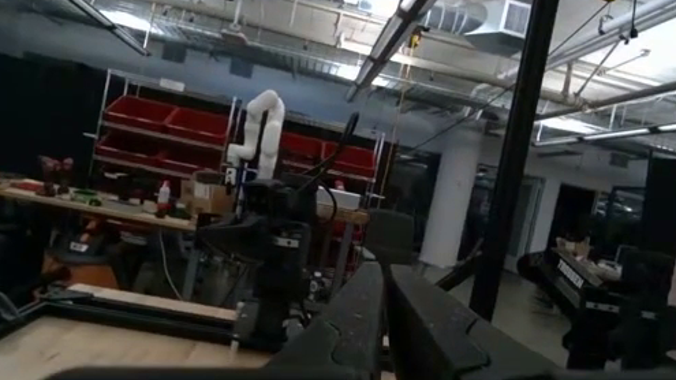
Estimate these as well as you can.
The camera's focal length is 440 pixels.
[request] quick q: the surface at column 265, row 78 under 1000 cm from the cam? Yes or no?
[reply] yes
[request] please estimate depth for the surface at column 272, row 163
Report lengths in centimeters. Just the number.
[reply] 269.0
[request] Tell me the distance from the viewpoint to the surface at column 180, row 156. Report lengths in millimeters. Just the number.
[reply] 3504
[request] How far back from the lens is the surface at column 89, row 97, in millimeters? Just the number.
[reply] 3645
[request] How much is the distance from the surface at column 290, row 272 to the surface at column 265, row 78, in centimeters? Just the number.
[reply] 457.2
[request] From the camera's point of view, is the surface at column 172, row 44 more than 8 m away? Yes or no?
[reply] no
